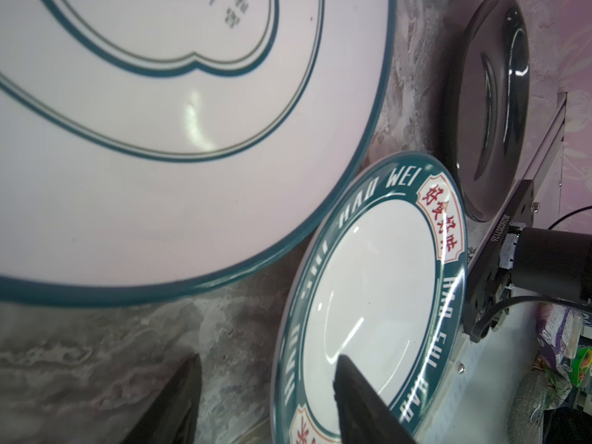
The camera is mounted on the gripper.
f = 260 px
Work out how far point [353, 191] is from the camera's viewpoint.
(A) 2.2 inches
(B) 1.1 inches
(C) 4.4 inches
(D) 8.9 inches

(C) 4.4 inches

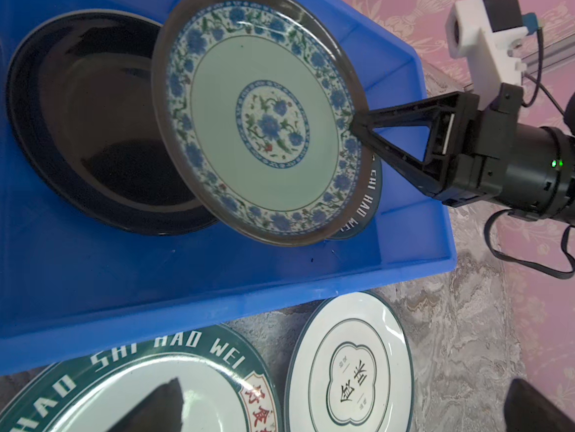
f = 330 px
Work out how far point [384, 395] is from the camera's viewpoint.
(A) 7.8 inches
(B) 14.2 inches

(B) 14.2 inches

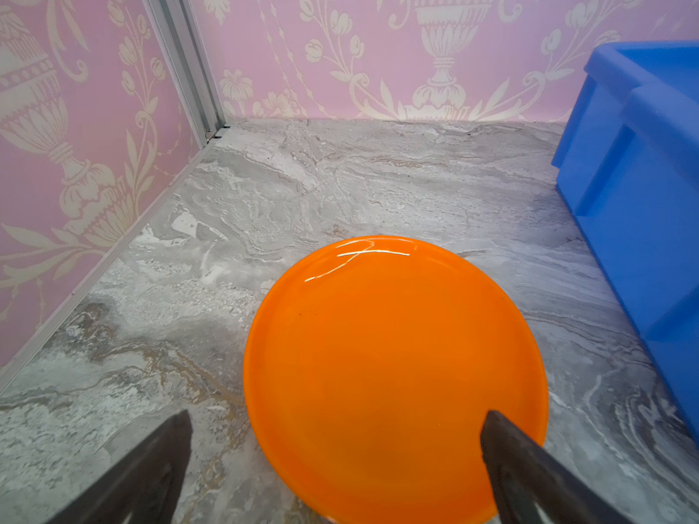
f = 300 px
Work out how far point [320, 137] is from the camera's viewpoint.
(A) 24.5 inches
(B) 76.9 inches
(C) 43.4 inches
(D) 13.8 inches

(D) 13.8 inches

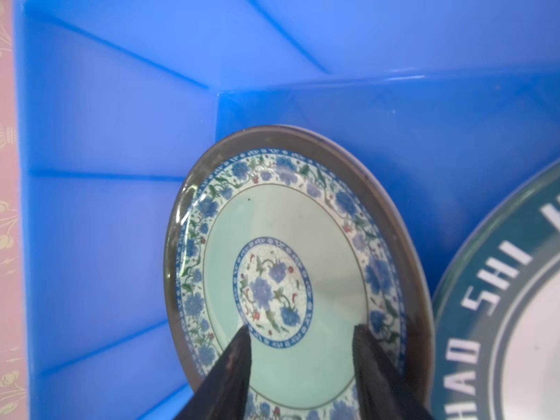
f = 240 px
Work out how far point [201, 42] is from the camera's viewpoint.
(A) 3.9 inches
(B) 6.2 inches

(A) 3.9 inches

